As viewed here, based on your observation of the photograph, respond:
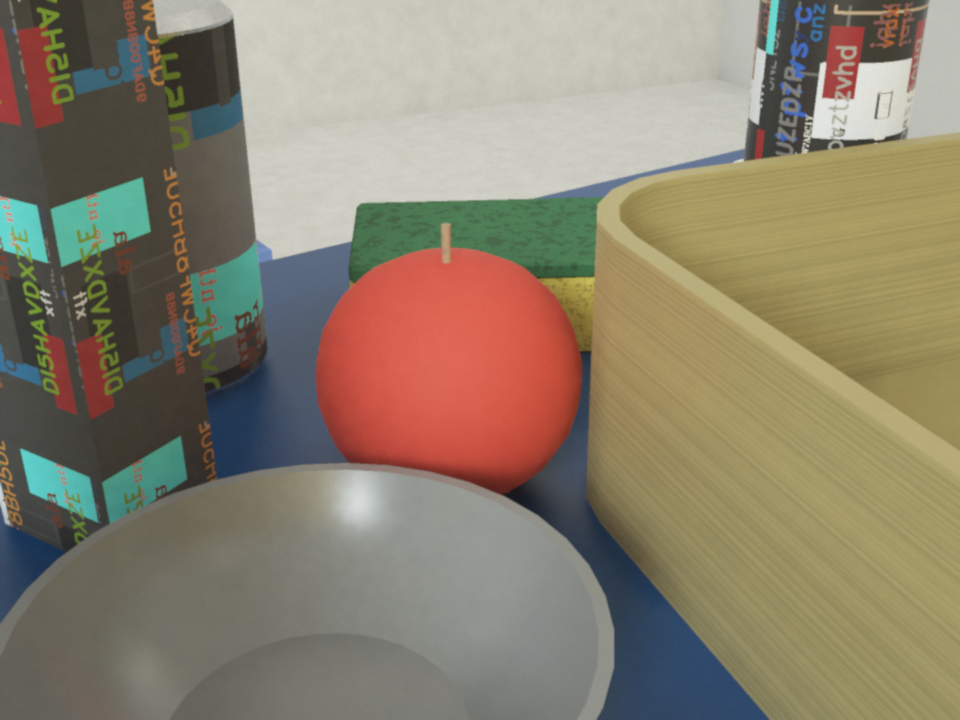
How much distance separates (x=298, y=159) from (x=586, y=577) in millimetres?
3344

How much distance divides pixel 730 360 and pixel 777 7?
0.18 metres

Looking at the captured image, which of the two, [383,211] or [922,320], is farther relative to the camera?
[383,211]

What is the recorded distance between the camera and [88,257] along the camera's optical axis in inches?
9.93

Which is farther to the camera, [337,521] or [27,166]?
[337,521]

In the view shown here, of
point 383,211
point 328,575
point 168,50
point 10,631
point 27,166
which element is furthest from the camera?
point 383,211

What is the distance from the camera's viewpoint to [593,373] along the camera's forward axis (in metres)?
0.30

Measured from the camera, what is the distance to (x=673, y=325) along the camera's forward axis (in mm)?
249

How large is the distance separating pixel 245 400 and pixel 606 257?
0.15m

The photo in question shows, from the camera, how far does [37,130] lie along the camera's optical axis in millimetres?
233

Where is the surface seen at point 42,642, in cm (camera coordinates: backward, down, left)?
(-22.5, 5.7, 8.8)

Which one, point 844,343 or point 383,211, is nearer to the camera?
point 844,343

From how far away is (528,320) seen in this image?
285mm

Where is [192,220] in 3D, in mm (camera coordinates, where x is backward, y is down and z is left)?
(-339, -42, 87)

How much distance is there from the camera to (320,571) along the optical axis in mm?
266

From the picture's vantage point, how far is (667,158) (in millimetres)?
3438

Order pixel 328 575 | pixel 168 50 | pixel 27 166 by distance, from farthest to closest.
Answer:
1. pixel 168 50
2. pixel 328 575
3. pixel 27 166

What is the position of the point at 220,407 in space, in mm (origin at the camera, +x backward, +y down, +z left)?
(-365, 15, 84)

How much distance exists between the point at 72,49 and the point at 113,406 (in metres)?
0.08

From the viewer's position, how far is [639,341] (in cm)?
26.6

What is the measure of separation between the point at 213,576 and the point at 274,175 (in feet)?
10.37

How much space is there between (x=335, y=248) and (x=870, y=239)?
0.768 feet

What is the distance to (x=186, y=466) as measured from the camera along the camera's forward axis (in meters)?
0.30
